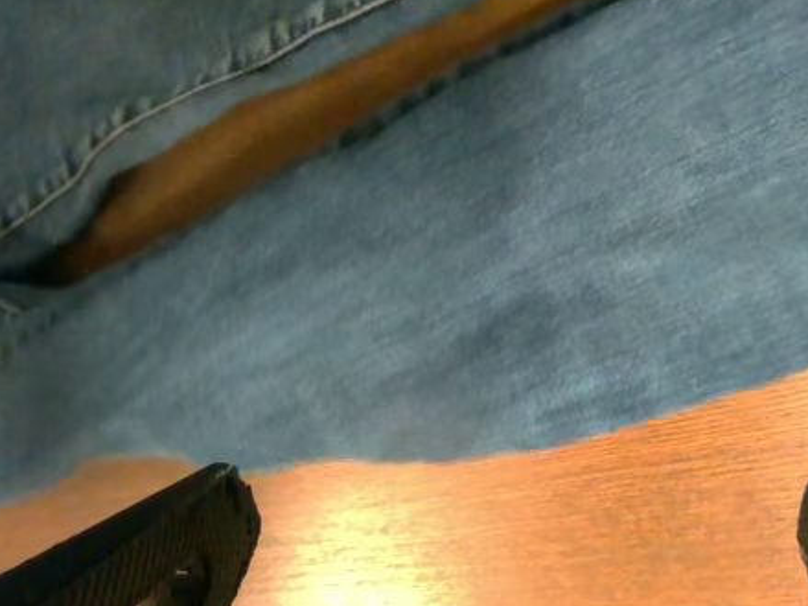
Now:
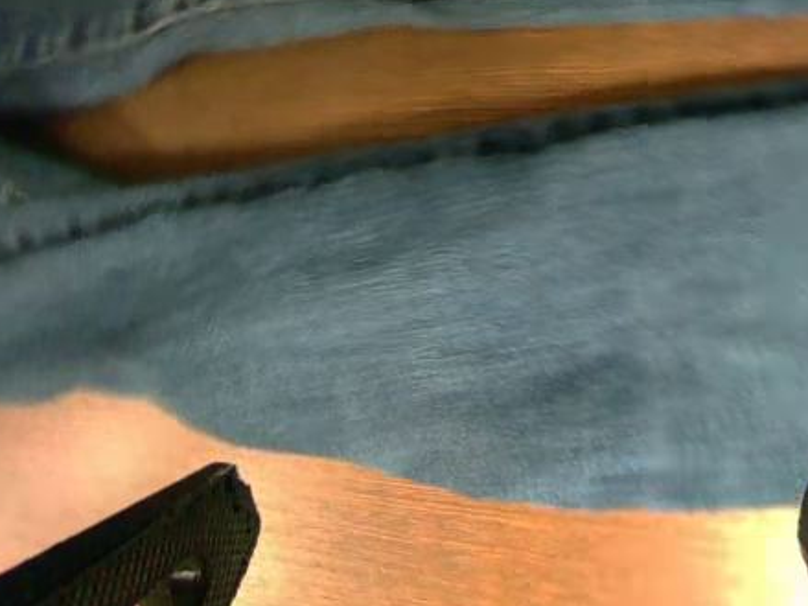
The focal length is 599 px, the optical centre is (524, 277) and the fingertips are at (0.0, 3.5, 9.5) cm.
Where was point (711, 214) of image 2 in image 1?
[553, 141]
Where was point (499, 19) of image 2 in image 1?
[329, 59]
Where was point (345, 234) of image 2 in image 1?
[249, 254]
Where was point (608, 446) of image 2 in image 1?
[539, 383]
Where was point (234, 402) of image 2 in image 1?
[220, 433]
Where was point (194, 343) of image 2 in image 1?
[162, 386]
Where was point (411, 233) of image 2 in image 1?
[303, 235]
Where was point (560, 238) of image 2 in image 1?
[432, 202]
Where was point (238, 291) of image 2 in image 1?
[181, 331]
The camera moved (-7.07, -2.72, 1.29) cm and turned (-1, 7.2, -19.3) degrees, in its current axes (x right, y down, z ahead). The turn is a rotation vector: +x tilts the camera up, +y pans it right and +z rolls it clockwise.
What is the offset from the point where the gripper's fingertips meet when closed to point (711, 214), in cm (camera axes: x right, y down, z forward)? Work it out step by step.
Match in image 1: (553, 141)
Lens distortion: small
With the camera's turn undone = (553, 141) rotated by (1, -7.2, 19.3) degrees = (524, 135)
Shift in x = 524 − 711 = -187 px
Pixels from centre = 524 − 524 = 0 px
Depth = (focal length × move right − pixels from centre × move ahead) ÷ shift = (599 × (-7.07) − 0 × 1.29) ÷ (-187) = (-4234.93 − 0) ÷ (-187) = -4234.93 ÷ (-187) = 22.6 cm
Right of the camera = (x − centre x) × depth ÷ focal length = (711 − 524) × 22.6 ÷ 599 = 7.1 cm
Down from the camera = (y − centre y) × depth ÷ focal length = (214 − 277) × 22.6 ÷ 599 = -2.4 cm
Offset = (right, down, depth) − fingertips = (7.1, -2.4, 22.6) − (0.0, 3.5, 9.5) = (7.1, -5.9, 13.1) cm
If I closed now, would that point be between the fingertips? no
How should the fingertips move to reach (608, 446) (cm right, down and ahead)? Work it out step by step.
Match in image 1: (539, 383)
Lens distortion: small
With the camera's turn undone = (539, 383) rotated by (1, -7.2, 19.3) degrees = (431, 360)
Shift in x = 431 − 608 = -177 px
Pixels from centre = 431 − 524 = -93 px
Depth = (focal length × move right − pixels from centre × move ahead) ÷ shift = (599 × (-7.07) − (-93) × 1.29) ÷ (-177) = (-4234.93 − (-119.97)) ÷ (-177) = -4114.96 ÷ (-177) = 23.2 cm
Right of the camera = (x − centre x) × depth ÷ focal length = (608 − 524) × 23.2 ÷ 599 = 3.3 cm
Down from the camera = (y − centre y) × depth ÷ focal length = (446 − 277) × 23.2 ÷ 599 = 6.5 cm
Offset = (right, down, depth) − fingertips = (3.3, 6.5, 23.2) − (0.0, 3.5, 9.5) = (3.3, 3.0, 13.7) cm
If I closed now, would that point be between the fingertips? no
